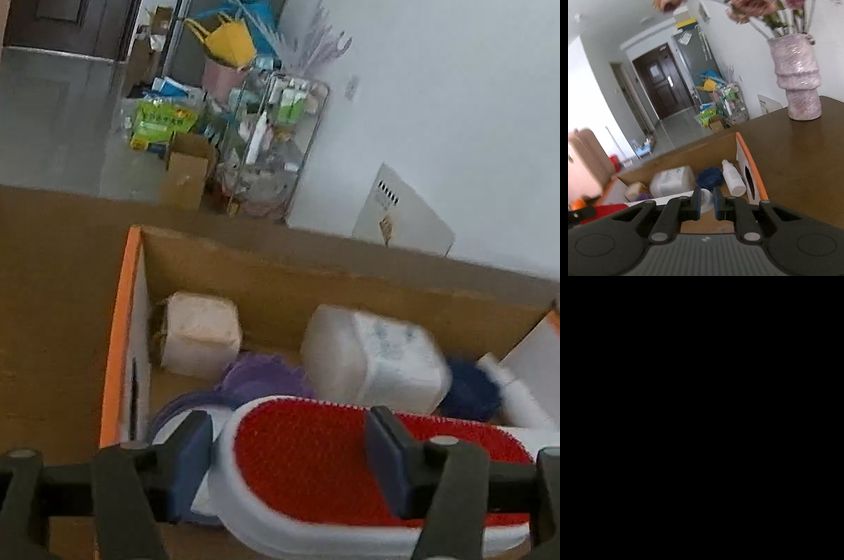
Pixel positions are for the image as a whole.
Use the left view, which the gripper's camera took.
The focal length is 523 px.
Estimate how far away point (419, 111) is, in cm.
137.7
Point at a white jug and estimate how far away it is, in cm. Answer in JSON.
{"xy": [366, 353], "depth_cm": 30.8}
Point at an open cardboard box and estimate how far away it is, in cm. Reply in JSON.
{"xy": [129, 318], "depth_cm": 22.6}
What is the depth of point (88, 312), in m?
0.32
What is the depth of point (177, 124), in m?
2.46
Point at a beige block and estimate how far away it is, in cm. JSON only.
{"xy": [202, 335], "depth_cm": 29.3}
